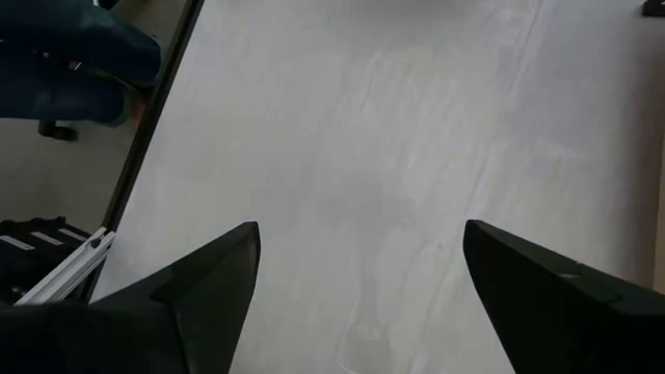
Please report the distance between the lens and the spot at <215, 203>.
Answer: About 35.2 cm.
Quick one: depth of the spot at <58, 133>?
Answer: 114.7 cm, roughly.
Can you tell if the spot at <290, 256> is more than 80 cm away from the camera?
Answer: No.
What's the distance to the spot at <210, 313> from the camera position?
Answer: That's 7.2 cm.
